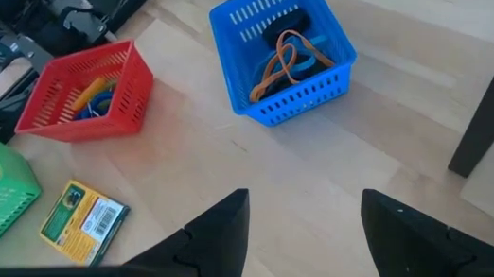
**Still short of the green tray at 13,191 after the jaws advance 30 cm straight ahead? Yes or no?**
No.

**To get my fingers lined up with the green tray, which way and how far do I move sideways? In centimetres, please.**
33 cm to the left.

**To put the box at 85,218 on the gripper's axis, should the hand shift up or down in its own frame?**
Down.

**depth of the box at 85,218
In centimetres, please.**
About 34 cm.

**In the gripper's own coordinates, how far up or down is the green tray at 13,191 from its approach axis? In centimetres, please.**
12 cm down.

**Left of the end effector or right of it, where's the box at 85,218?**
Left.

